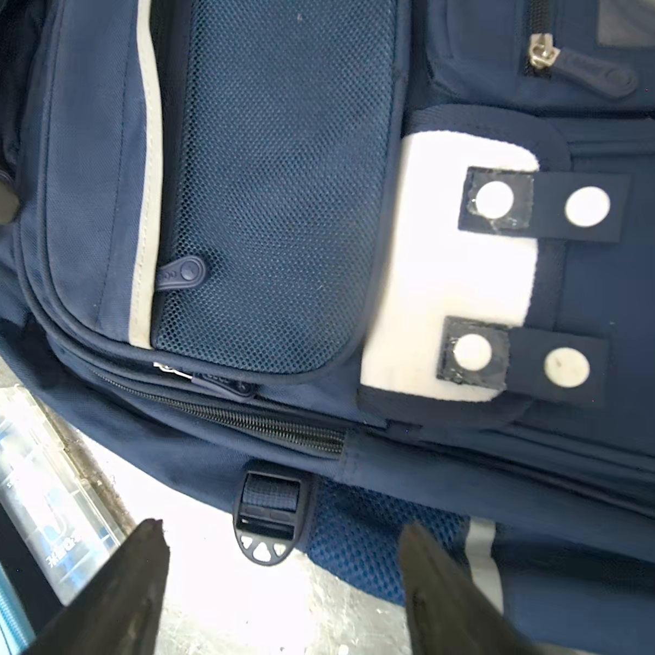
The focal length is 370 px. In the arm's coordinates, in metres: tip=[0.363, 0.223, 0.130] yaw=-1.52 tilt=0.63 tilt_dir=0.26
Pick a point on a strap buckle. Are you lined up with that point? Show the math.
Strap buckle: at (267, 522)
Where the gripper would land if lowered straight down: (304, 473)
Error right in the image: about -0.017 m
Error up in the image: about -0.020 m
Image right, in the arm's axes = (cos(yaw), sin(yaw)) = (cos(-1.52), sin(-1.52)) = (0.051, -0.999)
Image up, in the arm's axes = (-sin(yaw), cos(yaw)) = (0.999, 0.051)
Move = error right * image right + error up * image up = -0.017 * (0.051, -0.999) + (-0.020) * (0.999, 0.051) = (-0.021, 0.016) m
Target = tip + move = (0.363, 0.223) + (-0.021, 0.016) = (0.342, 0.239) m
Distance to move = sqrt((-0.021)^2 + 0.016^2) = 0.026 m
Lined up (within 0.02 m)? 0.026 >= 0.02, so no
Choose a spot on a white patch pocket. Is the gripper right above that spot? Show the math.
White patch pocket: at (449, 272)
Where the gripper would land if lowered straight down: (304, 473)
Error right in the image: about 0.059 m
Error up in the image: about 0.076 m
Image right, in the arm's axes = (cos(yaw), sin(yaw)) = (cos(-1.52), sin(-1.52)) = (0.051, -0.999)
Image up, in the arm's axes = (-sin(yaw), cos(yaw)) = (0.999, 0.051)
Move = error right * image right + error up * image up = 0.059 * (0.051, -0.999) + 0.076 * (0.999, 0.051) = (0.079, -0.055) m
Target = tip + move = (0.363, 0.223) + (0.079, -0.055) = (0.442, 0.168) m
Distance to move = sqrt(0.079^2 + (-0.055)^2) = 0.096 m
Lined up (within 0.02 m)? 0.096 >= 0.02, so no
